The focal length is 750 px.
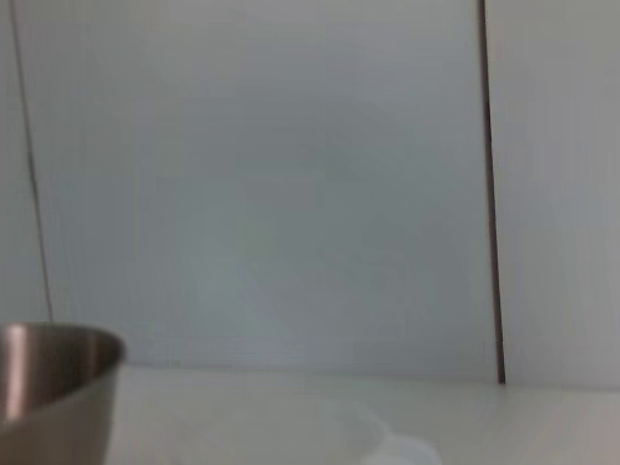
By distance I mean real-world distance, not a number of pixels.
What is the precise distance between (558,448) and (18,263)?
49.2 centimetres

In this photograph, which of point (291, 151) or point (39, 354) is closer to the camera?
point (39, 354)

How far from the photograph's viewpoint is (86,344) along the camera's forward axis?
38.2 centimetres

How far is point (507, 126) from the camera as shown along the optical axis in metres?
0.491

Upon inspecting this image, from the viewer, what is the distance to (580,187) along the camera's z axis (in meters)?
0.477

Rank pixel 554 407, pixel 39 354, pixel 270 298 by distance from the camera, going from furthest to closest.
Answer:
pixel 270 298, pixel 554 407, pixel 39 354

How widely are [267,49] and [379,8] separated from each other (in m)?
0.090

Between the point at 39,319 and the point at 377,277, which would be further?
the point at 39,319

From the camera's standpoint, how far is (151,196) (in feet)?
2.031

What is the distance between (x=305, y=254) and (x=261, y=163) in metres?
0.076

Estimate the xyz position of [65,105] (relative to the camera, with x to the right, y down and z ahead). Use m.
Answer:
(-0.204, -0.106, 0.645)

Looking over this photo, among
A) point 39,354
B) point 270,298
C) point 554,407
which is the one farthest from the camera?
point 270,298

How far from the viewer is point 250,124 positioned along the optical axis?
570 millimetres

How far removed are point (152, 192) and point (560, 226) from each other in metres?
0.319

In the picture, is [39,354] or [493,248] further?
[493,248]

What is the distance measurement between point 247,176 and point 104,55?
16.0 cm

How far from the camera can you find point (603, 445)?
42.4cm

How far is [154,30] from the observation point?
59.5 cm

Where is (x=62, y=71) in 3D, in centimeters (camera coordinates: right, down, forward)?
(-20.4, -13.3, 64.1)

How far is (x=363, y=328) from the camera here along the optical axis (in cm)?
55.7

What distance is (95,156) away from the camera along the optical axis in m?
0.639

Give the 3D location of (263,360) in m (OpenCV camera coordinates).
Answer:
(-0.037, 0.102, 0.598)

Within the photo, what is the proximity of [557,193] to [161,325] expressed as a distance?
1.105 ft
